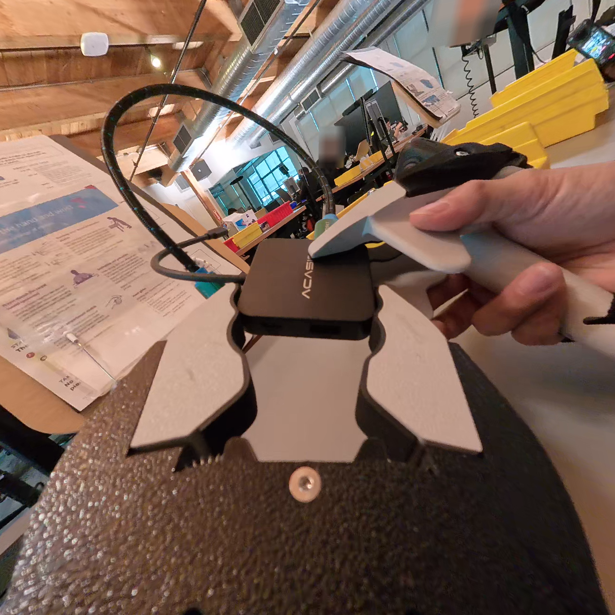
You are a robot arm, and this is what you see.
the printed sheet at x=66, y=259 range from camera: 347 mm
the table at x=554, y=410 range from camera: 153 mm
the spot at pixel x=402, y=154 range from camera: 218 mm
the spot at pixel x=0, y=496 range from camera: 2349 mm
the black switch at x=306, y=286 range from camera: 120 mm
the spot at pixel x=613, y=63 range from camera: 631 mm
